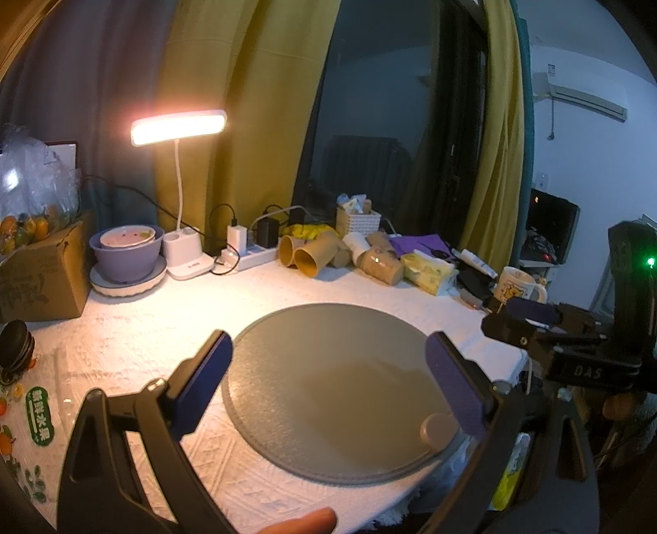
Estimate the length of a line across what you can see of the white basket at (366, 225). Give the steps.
Physical size ≈ 11.9 cm
Edge pixels: (336, 222), (379, 226)
Apparent size = √((379 - 336)² + (226 - 222)²) = 43 px
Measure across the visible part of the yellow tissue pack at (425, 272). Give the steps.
Physical size ≈ 7.2 cm
Edge pixels: (420, 288), (431, 257)
Apparent size = √((431 - 420)² + (288 - 257)²) = 33 px
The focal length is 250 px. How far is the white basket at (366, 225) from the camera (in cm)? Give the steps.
Depth = focal length × physical size / apparent size = 250 × 11.9 / 43 = 69.2 cm
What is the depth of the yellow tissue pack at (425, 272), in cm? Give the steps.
Depth = focal length × physical size / apparent size = 250 × 7.2 / 33 = 54.5 cm
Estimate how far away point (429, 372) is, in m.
0.30
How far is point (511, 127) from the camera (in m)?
0.85
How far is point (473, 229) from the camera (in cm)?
107.5
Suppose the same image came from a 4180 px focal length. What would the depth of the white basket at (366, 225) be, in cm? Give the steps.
Depth = focal length × physical size / apparent size = 4180 × 11.9 / 43 = 1156.8 cm
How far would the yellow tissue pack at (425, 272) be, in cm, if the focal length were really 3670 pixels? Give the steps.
Depth = focal length × physical size / apparent size = 3670 × 7.2 / 33 = 800.7 cm
